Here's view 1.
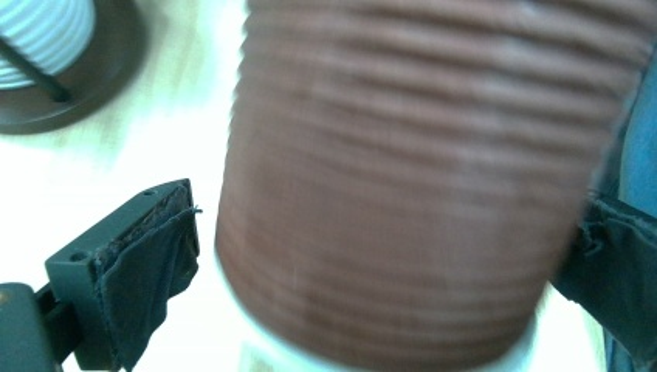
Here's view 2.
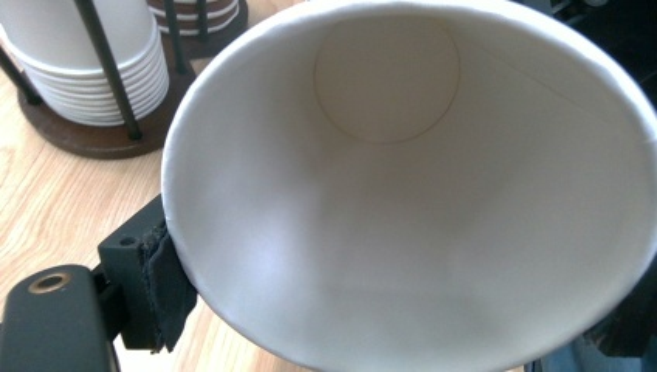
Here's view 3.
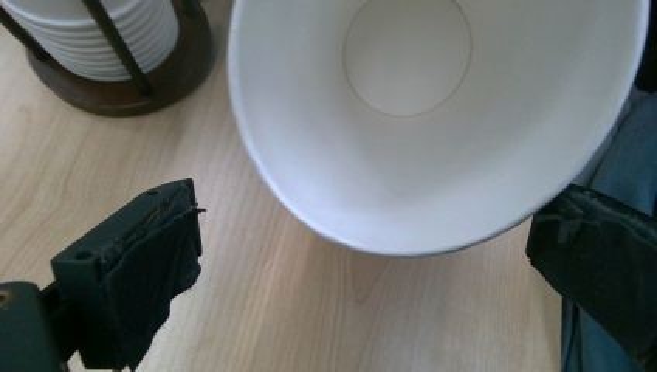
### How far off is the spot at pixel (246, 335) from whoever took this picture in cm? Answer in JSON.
{"result_cm": 17.9}

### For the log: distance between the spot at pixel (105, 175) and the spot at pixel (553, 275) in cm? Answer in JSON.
{"result_cm": 21.8}

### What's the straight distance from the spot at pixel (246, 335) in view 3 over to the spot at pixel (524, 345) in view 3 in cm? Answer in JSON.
{"result_cm": 16.2}

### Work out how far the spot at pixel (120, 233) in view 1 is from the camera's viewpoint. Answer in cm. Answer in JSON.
{"result_cm": 6.3}

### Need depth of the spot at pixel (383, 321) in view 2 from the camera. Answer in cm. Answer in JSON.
{"result_cm": 7.7}

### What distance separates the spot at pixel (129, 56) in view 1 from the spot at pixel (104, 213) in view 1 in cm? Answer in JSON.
{"result_cm": 8.0}

